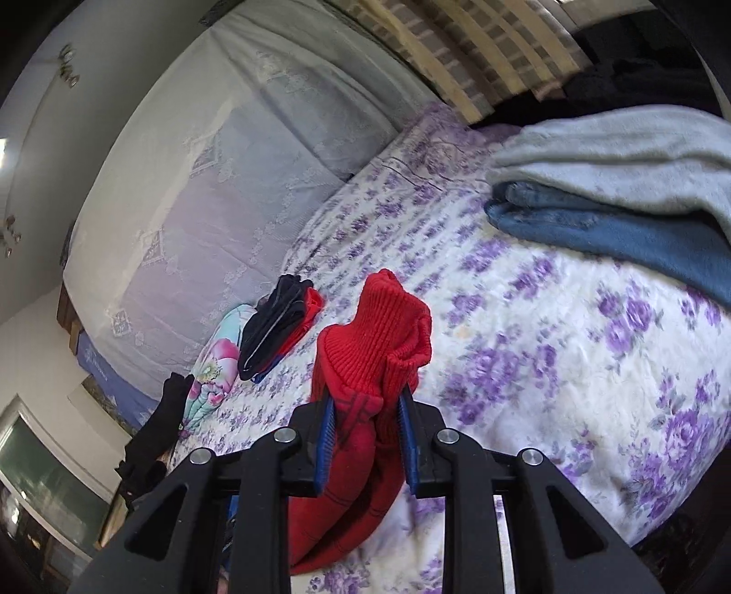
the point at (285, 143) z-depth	30 in.
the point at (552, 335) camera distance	6 in.
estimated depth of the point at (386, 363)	4 in.
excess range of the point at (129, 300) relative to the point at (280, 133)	8 in.
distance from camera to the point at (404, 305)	4 in.
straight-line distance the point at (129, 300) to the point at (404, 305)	56 in.
